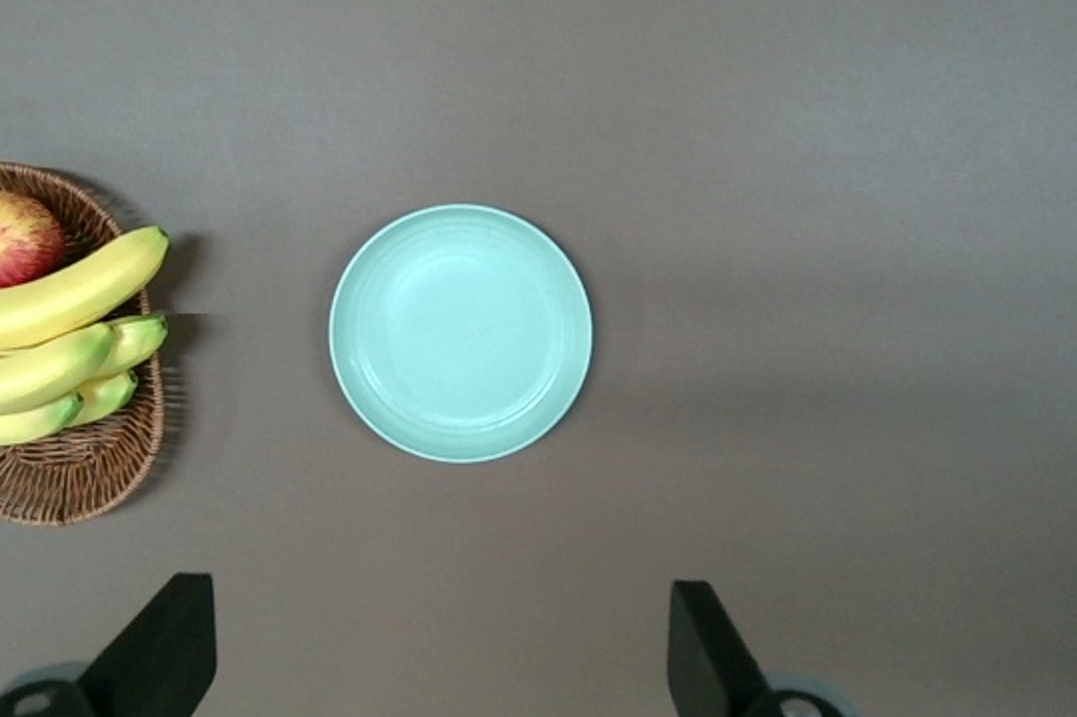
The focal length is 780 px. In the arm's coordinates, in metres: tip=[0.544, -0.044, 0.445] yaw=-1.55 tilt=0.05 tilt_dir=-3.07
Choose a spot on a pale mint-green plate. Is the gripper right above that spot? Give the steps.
Pale mint-green plate: pixel (460, 314)
Where the gripper would land: (477, 333)
Error right in the picture: about -0.014 m
Error up in the picture: about 0.015 m
Picture right, in the arm's axes = (cos(yaw), sin(yaw)) = (cos(-1.55), sin(-1.55)) = (0.021, -1.000)
Picture up, in the arm's axes = (-sin(yaw), cos(yaw)) = (1.000, 0.021)
Move = error right * picture right + error up * picture up = -0.014 * (0.021, -1.000) + 0.015 * (1.000, 0.021) = (0.015, 0.014) m
New position = tip + move = (0.544, -0.044) + (0.015, 0.014) = (0.559, -0.030) m
Length of the move = sqrt(0.015^2 + 0.014^2) = 0.021 m
Lined up (within 0.02 m)? 0.021 >= 0.02, so no
